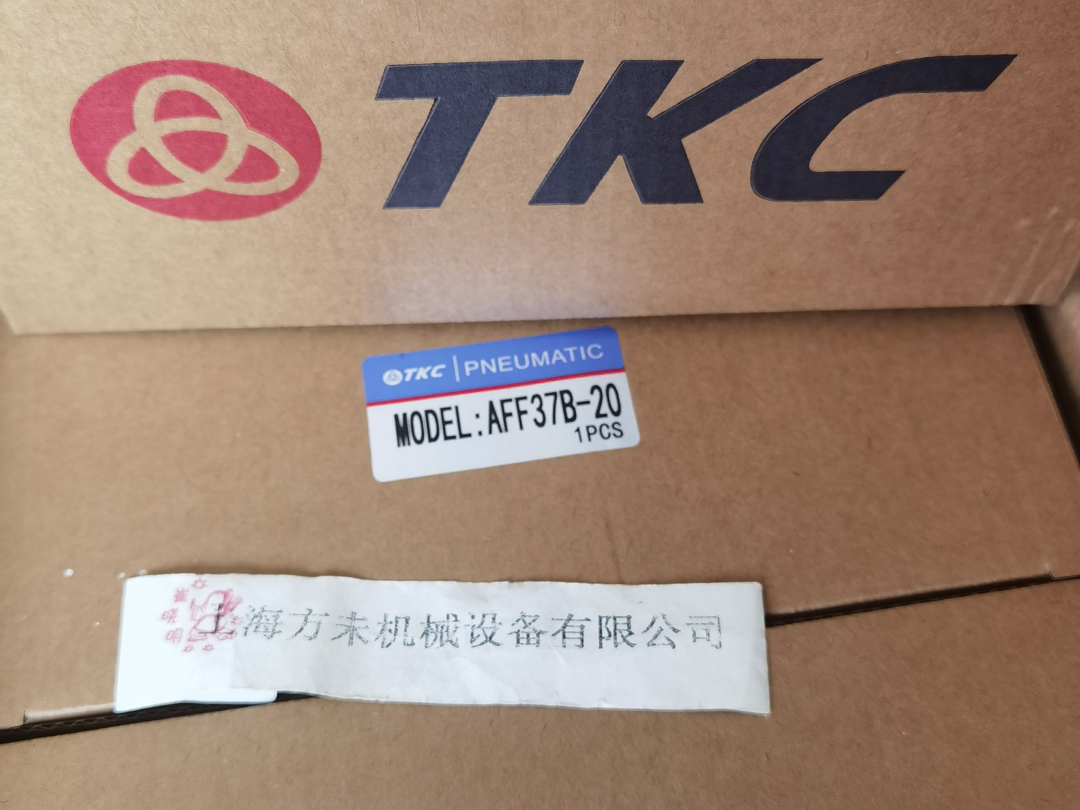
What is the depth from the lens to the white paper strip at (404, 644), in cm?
41.3
